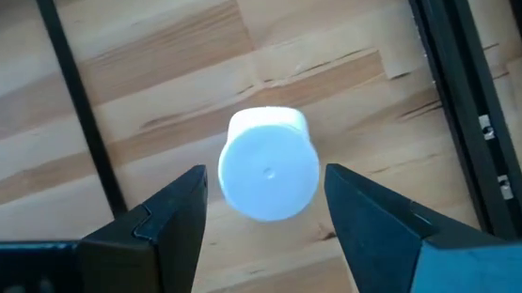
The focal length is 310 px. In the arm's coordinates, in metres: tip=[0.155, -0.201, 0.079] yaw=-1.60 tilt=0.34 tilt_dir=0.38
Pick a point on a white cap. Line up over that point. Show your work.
White cap: pixel (268, 170)
Spot straight below the gripper: (272, 169)
Offset right in the picture: about -0.002 m
Offset up in the picture: about 0.000 m
Picture right, in the arm's axes = (cos(yaw), sin(yaw)) = (cos(-1.60), sin(-1.60)) = (-0.029, -1.000)
Picture up, in the arm's axes = (-sin(yaw), cos(yaw)) = (1.000, -0.029)
Move = offset right * picture right + offset up * picture up = -0.002 * (-0.029, -1.000) + 0.000 * (1.000, -0.029) = (0.000, 0.002) m
New position = tip + move = (0.155, -0.201) + (0.000, 0.002) = (0.155, -0.199) m
Length of the move = sqrt(0.000^2 + 0.002^2) = 0.002 m
Already lined up (within 0.02 m)? 0.002 < 0.02, so yes
